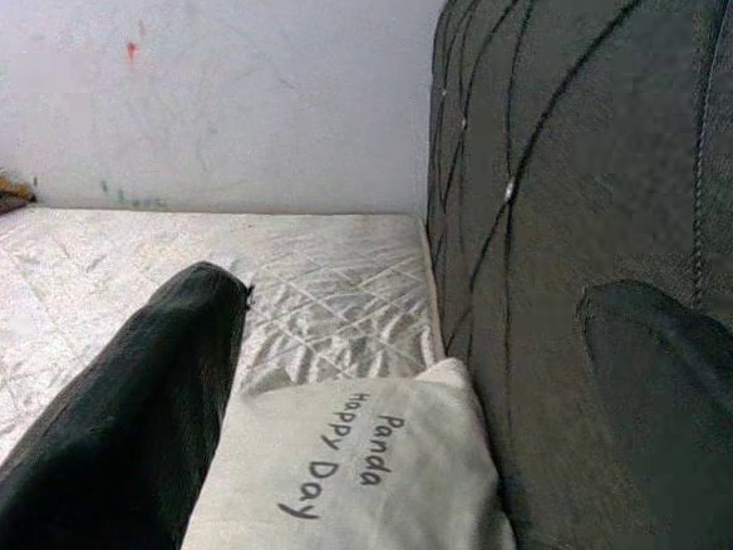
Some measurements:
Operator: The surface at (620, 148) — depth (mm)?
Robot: 231
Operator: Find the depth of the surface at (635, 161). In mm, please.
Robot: 216
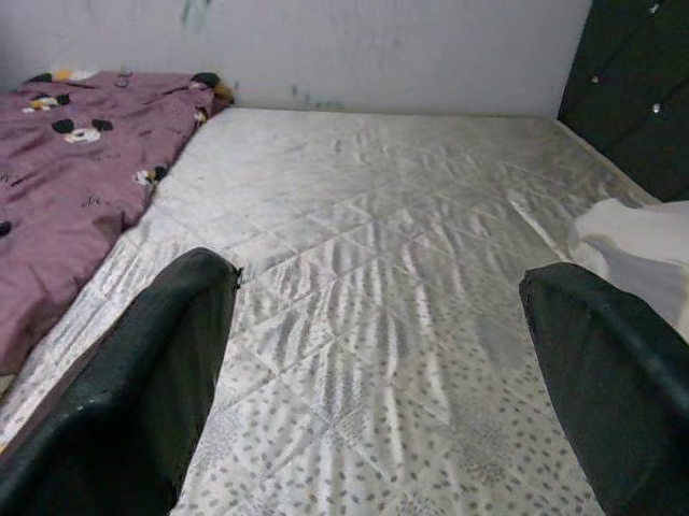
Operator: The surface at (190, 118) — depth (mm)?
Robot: 1217
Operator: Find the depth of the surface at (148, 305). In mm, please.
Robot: 71
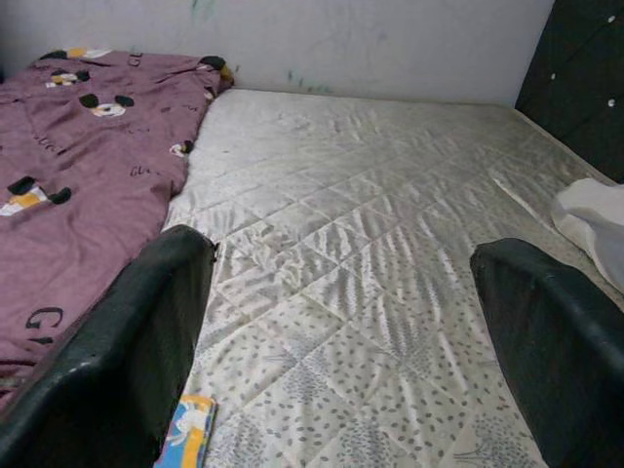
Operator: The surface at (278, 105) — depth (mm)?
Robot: 1297
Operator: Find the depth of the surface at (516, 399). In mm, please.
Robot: 86
